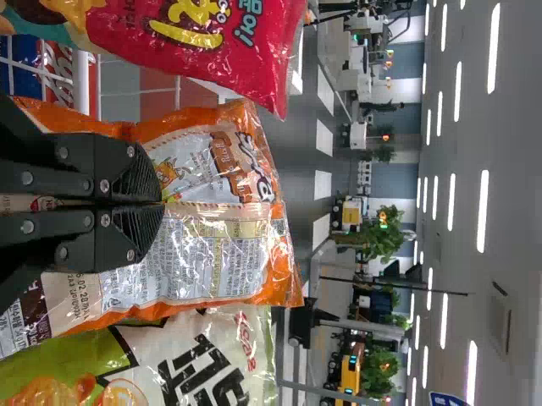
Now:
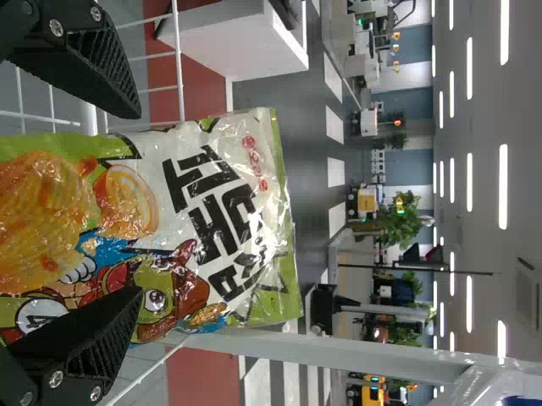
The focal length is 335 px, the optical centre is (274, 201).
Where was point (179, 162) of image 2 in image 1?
[174, 361]
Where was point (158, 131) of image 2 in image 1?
[155, 327]
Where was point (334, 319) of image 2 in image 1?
[312, 333]
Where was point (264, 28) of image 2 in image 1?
hidden
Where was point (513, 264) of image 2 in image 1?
[487, 288]
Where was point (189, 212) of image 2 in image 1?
out of view
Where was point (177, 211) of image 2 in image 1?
out of view
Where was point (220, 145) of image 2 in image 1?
[213, 330]
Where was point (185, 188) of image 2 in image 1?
[179, 387]
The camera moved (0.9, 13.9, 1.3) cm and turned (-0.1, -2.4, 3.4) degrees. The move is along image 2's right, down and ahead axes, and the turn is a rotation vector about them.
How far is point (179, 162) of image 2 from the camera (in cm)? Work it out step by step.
In image 1: (174, 361)
Lens distortion: small
With the camera's turn undone = (174, 361) rotated by (0.1, 2.4, -3.4) degrees = (199, 364)
Disparity in y = 364 - 162 = 202 px
Pixels from centre = 364 - 201 = 163 px
Depth = (focal length * move down - pixels from centre * move ahead) / disparity = (335 * 13.9 - 163 * 1.3) / 202 = (4656.5 - 211.9) / 202 = 4444.6 / 202 = 22.0 cm
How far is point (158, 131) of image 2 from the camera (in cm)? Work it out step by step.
In image 1: (155, 327)
Lens distortion: small
With the camera's turn undone = (155, 327) rotated by (0.1, 2.4, -3.4) degrees = (178, 331)
Disparity in y = 331 - 131 = 200 px
Pixels from centre = 331 - 201 = 130 px
Depth = (focal length * move down - pixels from centre * move ahead) / disparity = (335 * 13.9 - 130 * 1.3) / 200 = (4656.5 - 169) / 200 = 4487.5 / 200 = 22.4 cm
